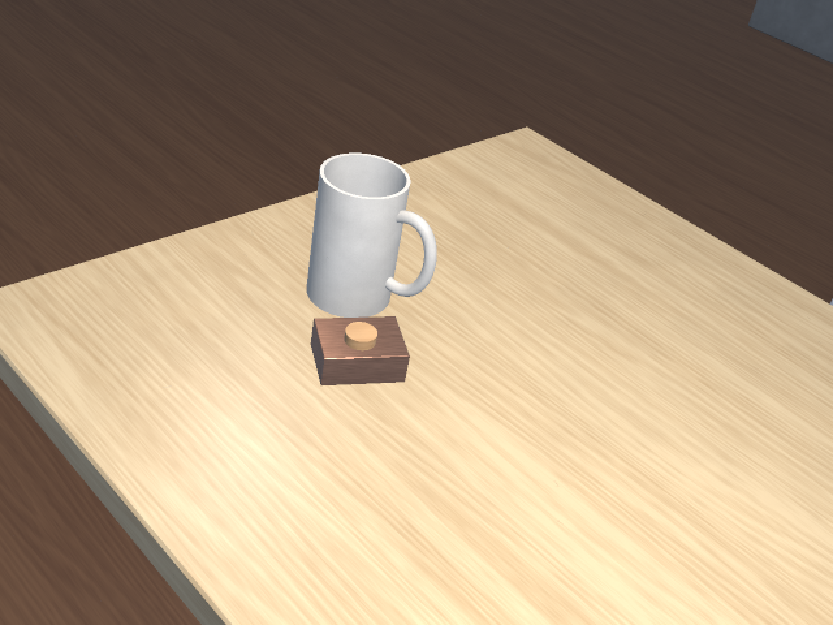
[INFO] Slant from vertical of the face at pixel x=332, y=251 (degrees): 0
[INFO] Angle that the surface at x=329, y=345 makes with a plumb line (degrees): 89
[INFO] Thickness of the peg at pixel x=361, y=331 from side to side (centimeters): 2.4
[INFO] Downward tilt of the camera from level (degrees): 36
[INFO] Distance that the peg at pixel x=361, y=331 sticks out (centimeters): 0.8
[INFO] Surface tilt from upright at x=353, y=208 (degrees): 0
